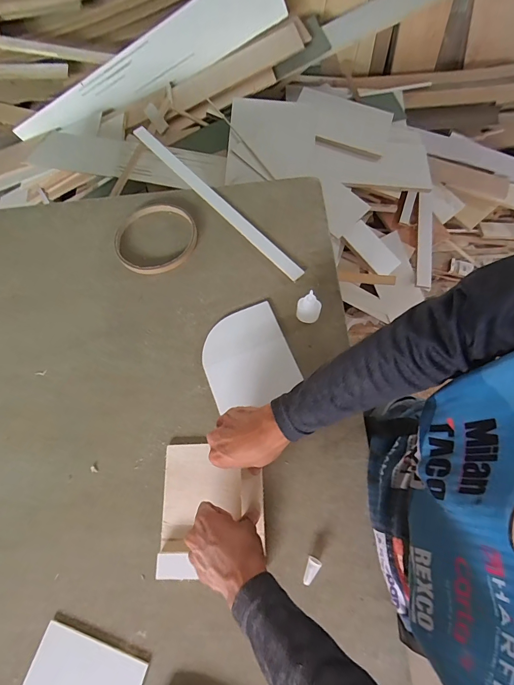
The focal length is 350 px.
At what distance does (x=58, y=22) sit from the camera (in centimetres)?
154.0

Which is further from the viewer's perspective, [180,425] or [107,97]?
[107,97]

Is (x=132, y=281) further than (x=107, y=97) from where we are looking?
No

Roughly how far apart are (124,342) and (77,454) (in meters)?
0.200

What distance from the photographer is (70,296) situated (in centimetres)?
66.2

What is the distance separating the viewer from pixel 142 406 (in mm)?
580

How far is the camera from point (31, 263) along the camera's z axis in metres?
0.681

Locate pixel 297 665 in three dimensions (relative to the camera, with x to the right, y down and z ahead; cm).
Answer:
(3.5, 27.7, 29.8)

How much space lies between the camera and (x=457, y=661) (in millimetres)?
290

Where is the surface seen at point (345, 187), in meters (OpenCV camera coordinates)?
(0.319, -0.559, 1.252)

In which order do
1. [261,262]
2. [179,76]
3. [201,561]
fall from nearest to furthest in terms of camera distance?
[201,561]
[261,262]
[179,76]

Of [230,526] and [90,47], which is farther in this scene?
[90,47]

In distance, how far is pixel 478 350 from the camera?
329 millimetres

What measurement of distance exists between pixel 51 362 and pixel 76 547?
30.5cm

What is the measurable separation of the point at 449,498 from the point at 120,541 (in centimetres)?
44.6

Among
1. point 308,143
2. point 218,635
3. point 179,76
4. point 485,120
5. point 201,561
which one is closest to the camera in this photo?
point 201,561

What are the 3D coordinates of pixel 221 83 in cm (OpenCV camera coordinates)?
(-15.4, -111.7, 149.6)

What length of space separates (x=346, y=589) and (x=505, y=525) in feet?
0.960

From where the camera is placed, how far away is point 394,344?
364 mm

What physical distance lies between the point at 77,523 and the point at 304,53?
1.711 metres

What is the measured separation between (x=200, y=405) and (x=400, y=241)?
3.392 ft

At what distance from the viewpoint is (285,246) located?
0.683m

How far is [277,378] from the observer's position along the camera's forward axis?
59.1 centimetres
